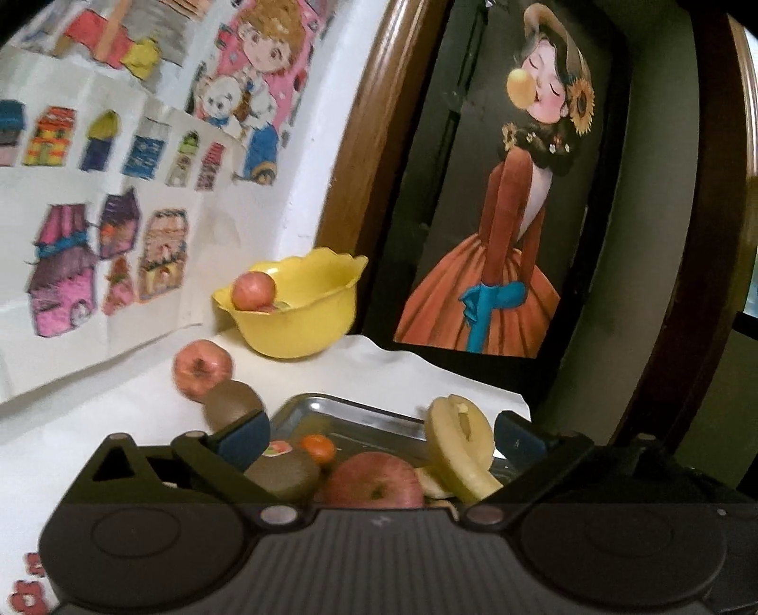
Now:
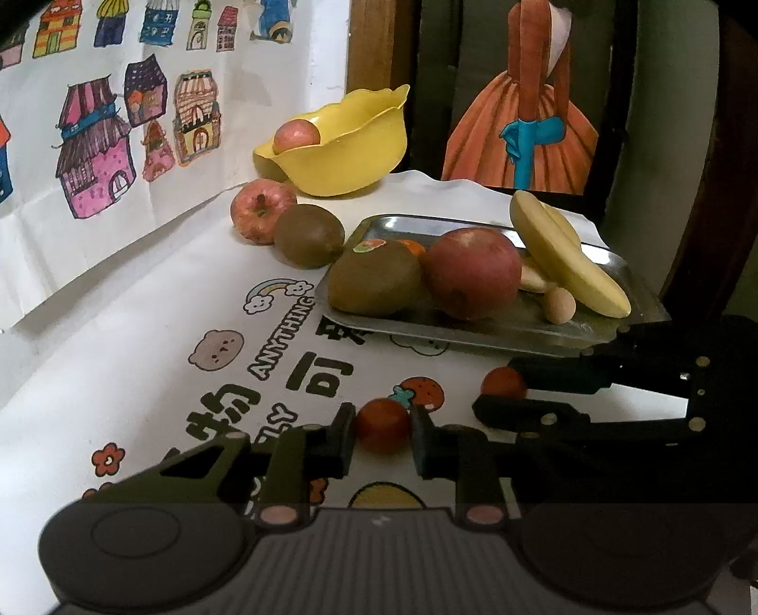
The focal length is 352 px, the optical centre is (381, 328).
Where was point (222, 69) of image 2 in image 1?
[197, 209]
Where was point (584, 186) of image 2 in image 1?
[539, 349]
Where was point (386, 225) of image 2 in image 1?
[312, 406]
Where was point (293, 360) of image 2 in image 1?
hidden
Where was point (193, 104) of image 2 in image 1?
[161, 243]
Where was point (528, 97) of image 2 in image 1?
[495, 260]
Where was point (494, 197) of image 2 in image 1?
[433, 373]
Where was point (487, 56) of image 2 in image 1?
[461, 216]
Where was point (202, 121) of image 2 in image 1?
[167, 260]
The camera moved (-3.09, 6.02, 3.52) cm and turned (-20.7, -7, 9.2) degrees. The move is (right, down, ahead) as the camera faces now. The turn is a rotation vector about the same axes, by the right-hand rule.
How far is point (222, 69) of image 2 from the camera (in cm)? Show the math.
Match in image 1: (197, 209)
Lens distortion: too large to triangulate
Estimated depth ≈ 28.7 cm
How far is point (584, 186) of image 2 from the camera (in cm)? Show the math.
Match in image 1: (539, 349)
Lens distortion: too large to triangulate
Estimated depth ≈ 100.2 cm
